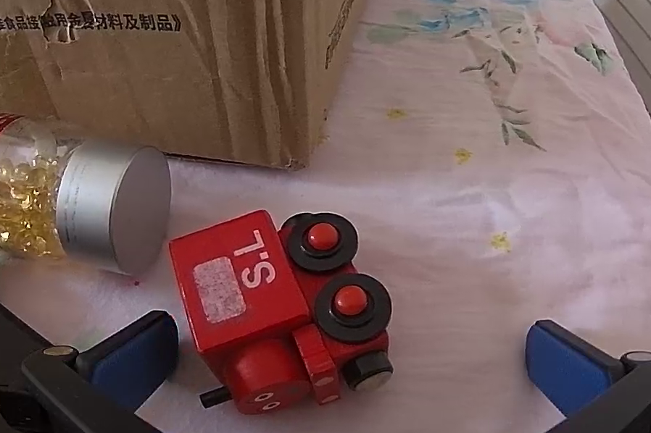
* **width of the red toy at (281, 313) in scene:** 2in
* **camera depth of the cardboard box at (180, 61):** 6in
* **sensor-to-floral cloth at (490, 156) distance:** 8in
